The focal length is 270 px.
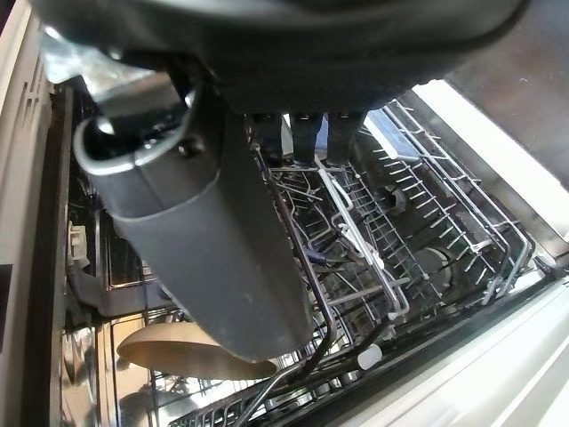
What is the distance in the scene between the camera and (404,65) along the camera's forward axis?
6.0cm

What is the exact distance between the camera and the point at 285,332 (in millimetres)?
81

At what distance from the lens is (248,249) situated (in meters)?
0.06

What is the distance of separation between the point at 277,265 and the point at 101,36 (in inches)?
2.35

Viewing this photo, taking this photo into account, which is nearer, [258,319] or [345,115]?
[258,319]

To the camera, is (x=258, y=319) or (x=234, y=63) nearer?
(x=234, y=63)

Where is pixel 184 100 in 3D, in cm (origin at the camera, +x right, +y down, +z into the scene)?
(-1.9, -2.3, 5.1)

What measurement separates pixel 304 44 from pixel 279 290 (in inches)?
2.28

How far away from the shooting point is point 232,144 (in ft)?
0.20

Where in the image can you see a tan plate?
[168,355]

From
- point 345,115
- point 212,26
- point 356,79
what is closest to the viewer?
point 212,26

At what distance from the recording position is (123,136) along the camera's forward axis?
5.4cm

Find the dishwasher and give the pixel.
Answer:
(428, 267)

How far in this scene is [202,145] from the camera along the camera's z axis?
0.05 meters

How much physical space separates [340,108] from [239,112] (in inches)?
1.16

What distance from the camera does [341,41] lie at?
49 mm

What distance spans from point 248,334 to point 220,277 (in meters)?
0.02

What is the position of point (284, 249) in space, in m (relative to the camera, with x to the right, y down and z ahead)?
(0.000, 0.008, 0.080)

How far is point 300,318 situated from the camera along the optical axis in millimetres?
85
